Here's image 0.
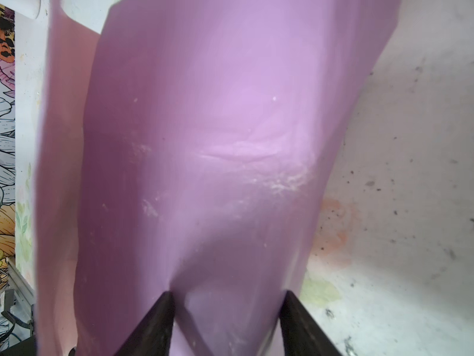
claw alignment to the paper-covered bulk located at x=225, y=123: right: 0.0 inches and up: 3.0 inches
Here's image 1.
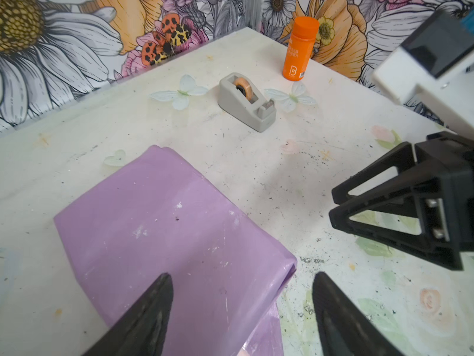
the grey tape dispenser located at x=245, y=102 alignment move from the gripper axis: right: 0.3 inches and up: 1.2 inches
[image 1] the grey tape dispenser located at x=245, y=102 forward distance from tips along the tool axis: 12.7 inches
